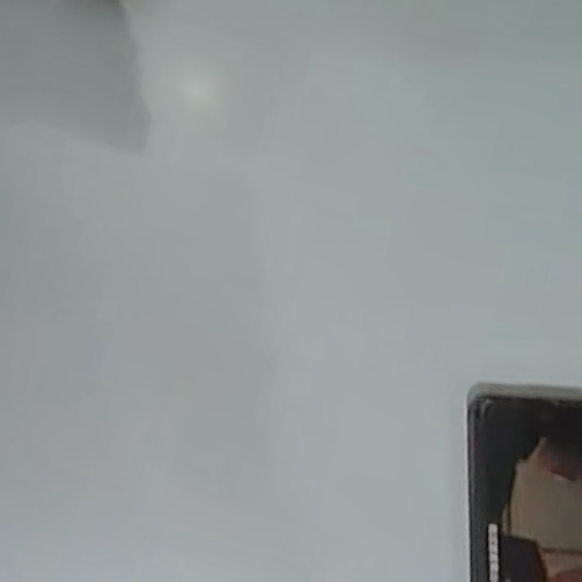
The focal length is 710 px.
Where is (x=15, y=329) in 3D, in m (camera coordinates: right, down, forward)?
(-0.169, 0.023, 0.422)

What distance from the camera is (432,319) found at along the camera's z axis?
0.431 m

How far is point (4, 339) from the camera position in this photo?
419 mm

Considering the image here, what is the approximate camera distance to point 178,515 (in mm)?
409

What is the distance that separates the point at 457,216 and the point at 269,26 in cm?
16.6

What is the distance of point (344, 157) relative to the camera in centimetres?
43.7

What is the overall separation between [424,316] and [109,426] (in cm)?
19.8

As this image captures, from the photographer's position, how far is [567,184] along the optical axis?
0.430 meters

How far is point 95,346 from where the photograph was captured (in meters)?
0.433

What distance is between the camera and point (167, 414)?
43.2 centimetres

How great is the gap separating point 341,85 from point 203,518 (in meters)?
0.270

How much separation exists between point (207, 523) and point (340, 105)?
0.259m

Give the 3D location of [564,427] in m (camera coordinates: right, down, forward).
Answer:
(0.144, 0.072, 0.403)

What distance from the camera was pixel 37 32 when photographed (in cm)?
38.4

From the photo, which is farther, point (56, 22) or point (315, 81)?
point (315, 81)

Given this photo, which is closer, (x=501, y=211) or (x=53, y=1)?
(x=53, y=1)

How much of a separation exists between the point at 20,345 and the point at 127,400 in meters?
0.074

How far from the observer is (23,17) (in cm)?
38.3

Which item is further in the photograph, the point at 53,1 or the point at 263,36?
the point at 263,36

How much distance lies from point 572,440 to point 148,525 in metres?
0.235

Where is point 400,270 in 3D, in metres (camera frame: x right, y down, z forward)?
(0.065, -0.013, 0.435)
